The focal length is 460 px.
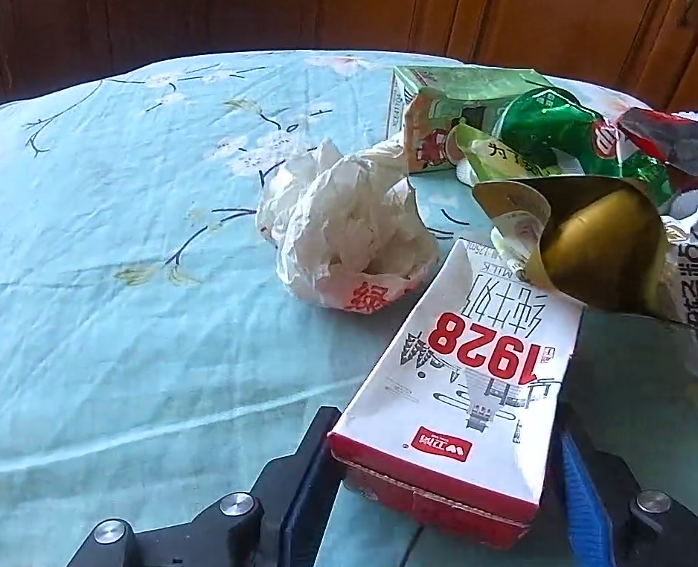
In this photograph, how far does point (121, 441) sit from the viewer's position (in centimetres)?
14.8

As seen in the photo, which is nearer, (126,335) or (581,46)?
(126,335)

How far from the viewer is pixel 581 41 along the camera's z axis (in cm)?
66.0

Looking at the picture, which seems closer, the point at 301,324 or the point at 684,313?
the point at 684,313

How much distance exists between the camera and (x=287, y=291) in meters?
0.197

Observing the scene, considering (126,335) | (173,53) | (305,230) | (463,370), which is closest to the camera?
(463,370)

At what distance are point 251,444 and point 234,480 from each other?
15mm

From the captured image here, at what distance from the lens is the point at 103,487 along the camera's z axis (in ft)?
0.444

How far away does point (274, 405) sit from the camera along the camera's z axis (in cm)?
16.2

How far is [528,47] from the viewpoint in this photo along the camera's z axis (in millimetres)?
739

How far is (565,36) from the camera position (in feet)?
2.219

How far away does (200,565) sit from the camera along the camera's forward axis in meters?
0.071

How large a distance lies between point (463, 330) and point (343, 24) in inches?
41.84

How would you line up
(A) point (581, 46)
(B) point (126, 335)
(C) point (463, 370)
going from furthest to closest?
(A) point (581, 46), (B) point (126, 335), (C) point (463, 370)

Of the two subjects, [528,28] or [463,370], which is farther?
[528,28]

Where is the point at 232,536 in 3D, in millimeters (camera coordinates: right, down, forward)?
(-25, 49, 79)

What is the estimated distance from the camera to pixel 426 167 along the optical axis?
24.2 cm

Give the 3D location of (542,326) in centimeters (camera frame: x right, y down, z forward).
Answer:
(5.8, 1.3, 12.9)

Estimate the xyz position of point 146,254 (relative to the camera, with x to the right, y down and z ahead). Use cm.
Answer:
(-10.0, -1.4, 20.9)

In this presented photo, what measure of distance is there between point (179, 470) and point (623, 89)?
0.854m

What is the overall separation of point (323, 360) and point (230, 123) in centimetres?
18.8

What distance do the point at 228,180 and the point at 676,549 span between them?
9.86 inches

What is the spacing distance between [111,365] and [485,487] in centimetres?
15.0
